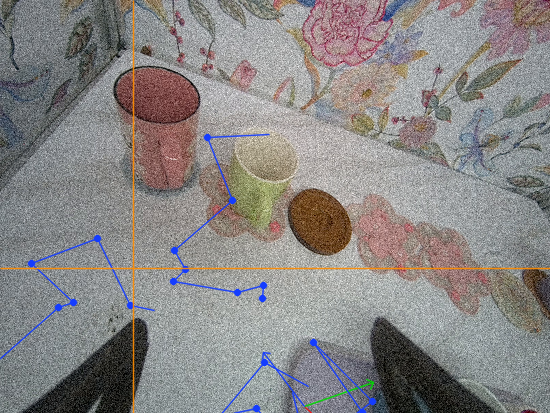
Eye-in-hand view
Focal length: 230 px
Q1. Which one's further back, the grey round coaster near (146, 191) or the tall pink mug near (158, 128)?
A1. the grey round coaster

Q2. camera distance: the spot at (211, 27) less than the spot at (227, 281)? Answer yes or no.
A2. no

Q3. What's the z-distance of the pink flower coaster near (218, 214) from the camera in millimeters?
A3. 334 mm

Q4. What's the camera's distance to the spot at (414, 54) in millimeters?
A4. 480 mm

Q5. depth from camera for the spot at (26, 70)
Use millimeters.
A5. 312 mm

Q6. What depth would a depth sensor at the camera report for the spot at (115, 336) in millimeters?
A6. 78 mm

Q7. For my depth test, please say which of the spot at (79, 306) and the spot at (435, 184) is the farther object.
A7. the spot at (435, 184)

